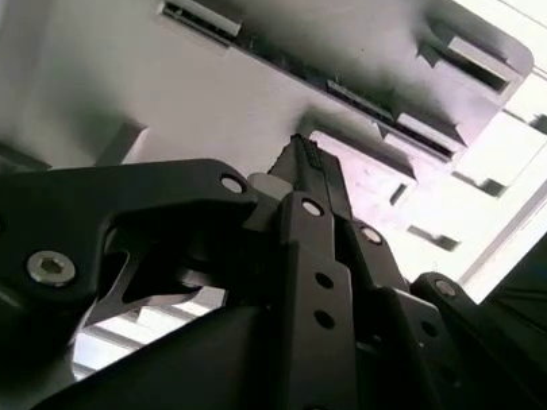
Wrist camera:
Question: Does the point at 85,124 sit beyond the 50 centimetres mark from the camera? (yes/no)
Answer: no

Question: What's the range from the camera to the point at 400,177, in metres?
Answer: ~0.254 metres

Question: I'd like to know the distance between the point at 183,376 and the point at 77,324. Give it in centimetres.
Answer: ~1.7 centimetres

